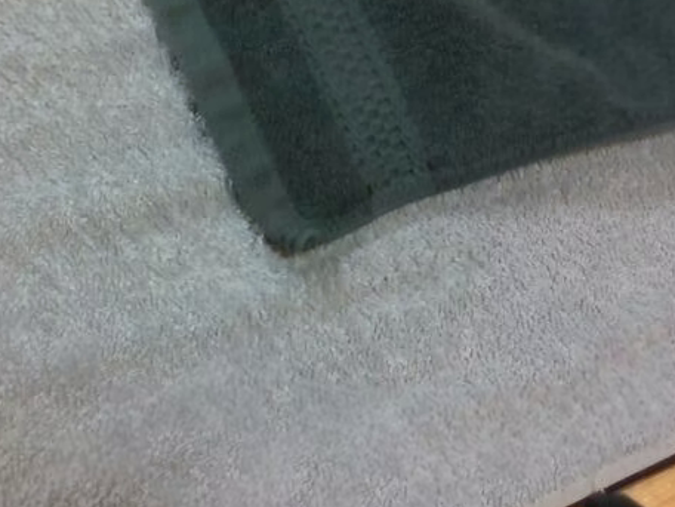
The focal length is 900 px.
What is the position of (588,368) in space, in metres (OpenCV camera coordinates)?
(0.095, 0.044, 0.345)

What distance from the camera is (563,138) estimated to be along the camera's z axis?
0.357m

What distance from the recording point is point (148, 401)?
300 millimetres

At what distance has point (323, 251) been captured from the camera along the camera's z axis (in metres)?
0.325

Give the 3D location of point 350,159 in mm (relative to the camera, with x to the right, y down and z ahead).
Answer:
(5, -34, 329)

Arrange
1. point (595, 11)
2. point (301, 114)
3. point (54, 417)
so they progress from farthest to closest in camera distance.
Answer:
1. point (595, 11)
2. point (301, 114)
3. point (54, 417)

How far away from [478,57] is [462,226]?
66 mm

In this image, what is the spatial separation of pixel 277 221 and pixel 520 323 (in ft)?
0.327

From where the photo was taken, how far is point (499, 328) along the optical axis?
1.111ft

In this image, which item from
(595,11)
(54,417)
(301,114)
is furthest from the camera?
(595,11)

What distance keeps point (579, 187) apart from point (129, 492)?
0.666 ft

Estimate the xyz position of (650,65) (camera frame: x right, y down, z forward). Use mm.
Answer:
(126, -75, 372)

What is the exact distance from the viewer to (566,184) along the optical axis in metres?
0.355

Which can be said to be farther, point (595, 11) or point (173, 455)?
point (595, 11)

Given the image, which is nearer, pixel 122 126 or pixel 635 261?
pixel 122 126

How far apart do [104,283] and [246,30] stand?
0.344ft

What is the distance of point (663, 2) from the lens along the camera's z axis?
1.241ft

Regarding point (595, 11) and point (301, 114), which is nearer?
point (301, 114)

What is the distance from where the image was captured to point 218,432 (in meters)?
0.304

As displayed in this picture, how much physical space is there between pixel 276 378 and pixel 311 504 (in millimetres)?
45

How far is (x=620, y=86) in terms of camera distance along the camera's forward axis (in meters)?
0.367

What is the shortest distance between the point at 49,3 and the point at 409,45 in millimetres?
131

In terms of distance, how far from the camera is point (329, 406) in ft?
1.038
